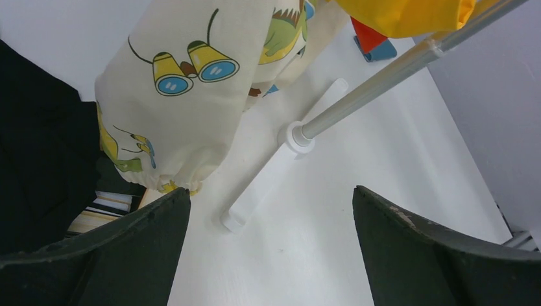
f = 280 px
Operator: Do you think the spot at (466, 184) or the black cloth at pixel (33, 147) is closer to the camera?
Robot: The black cloth at pixel (33, 147).
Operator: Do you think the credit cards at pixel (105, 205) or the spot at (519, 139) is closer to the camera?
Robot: The credit cards at pixel (105, 205).
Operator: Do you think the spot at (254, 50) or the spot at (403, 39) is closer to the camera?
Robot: The spot at (254, 50).
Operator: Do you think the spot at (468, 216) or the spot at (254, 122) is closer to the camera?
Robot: The spot at (254, 122).
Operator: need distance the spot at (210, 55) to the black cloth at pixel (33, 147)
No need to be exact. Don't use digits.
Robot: Two hundred thirty-one millimetres.
